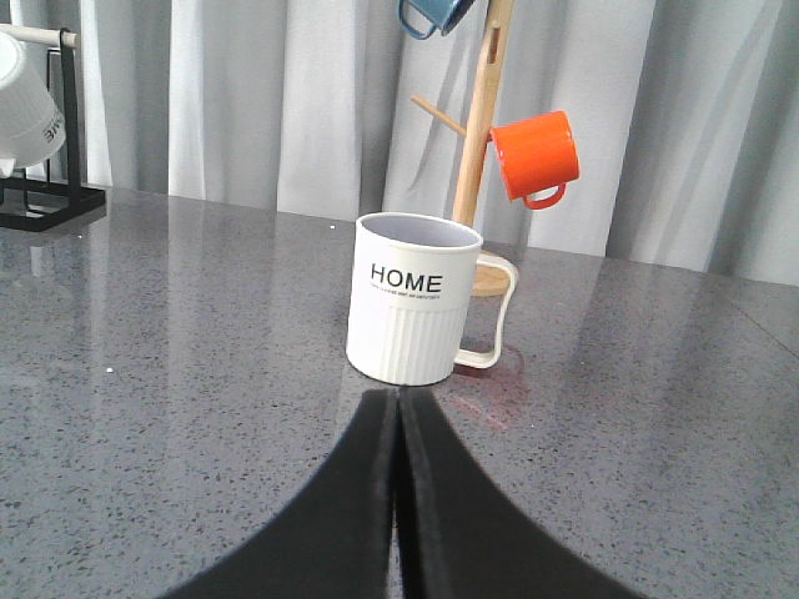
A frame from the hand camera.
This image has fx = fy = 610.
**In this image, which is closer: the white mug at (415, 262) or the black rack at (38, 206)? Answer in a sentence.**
I'd say the white mug.

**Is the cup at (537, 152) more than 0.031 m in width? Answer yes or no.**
Yes

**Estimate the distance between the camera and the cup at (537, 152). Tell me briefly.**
About 0.552 m.

